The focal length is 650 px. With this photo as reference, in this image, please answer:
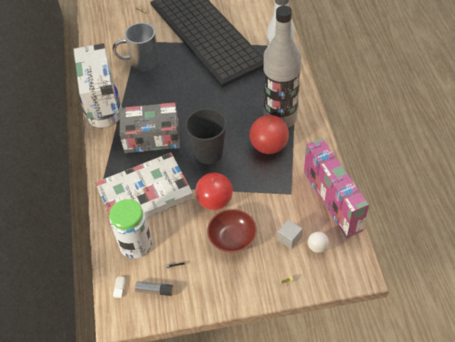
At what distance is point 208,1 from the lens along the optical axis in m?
1.69

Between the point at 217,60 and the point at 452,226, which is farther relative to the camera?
the point at 452,226

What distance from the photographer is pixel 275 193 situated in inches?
52.86

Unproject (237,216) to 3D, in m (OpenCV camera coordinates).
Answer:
(0.019, 0.090, 1.296)

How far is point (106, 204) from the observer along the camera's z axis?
4.331 feet

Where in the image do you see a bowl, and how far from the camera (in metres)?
(232, 231), 1.291 metres

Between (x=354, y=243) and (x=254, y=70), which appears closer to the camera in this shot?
(x=354, y=243)

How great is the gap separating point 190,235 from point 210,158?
0.18 m

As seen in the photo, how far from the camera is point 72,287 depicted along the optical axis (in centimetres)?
206.5

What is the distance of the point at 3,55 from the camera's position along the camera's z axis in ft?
5.55

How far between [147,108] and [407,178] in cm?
120.3

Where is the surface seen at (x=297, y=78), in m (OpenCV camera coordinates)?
(0.144, -0.189, 1.337)

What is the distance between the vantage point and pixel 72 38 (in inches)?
109.96

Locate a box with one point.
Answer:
(149,127)

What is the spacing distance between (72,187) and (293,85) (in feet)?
4.03

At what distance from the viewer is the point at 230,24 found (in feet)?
5.35

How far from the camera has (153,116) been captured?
1396mm

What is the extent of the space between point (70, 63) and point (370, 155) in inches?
50.51
